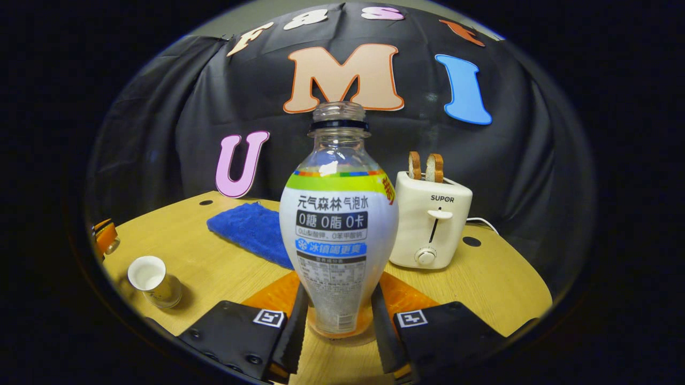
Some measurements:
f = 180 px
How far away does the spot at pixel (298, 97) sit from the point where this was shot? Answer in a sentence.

The camera is separated from the spot at pixel (298, 97) by 477 millimetres.

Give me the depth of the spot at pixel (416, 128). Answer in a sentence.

Measured from the camera, the spot at pixel (416, 128) is 413 millimetres away.

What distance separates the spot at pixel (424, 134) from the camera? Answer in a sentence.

Seen from the camera, the spot at pixel (424, 134) lies at a depth of 412 millimetres.

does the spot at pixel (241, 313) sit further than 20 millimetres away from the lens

Yes

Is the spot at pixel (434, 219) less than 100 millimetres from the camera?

No

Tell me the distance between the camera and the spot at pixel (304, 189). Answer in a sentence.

The spot at pixel (304, 189) is at a depth of 67 millimetres.

